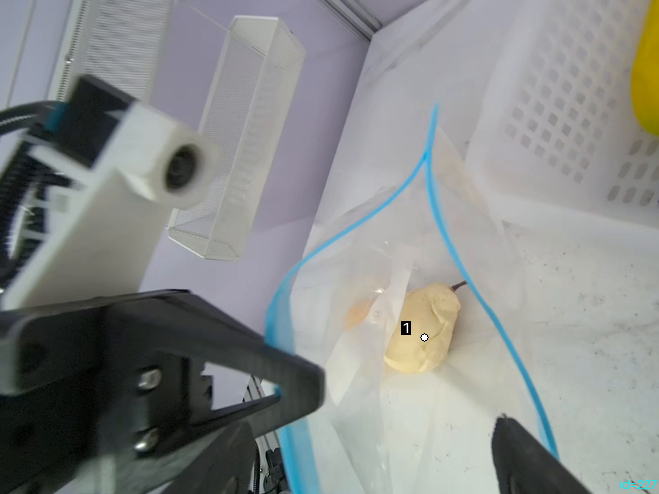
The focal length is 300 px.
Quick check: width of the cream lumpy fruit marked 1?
5.1 cm
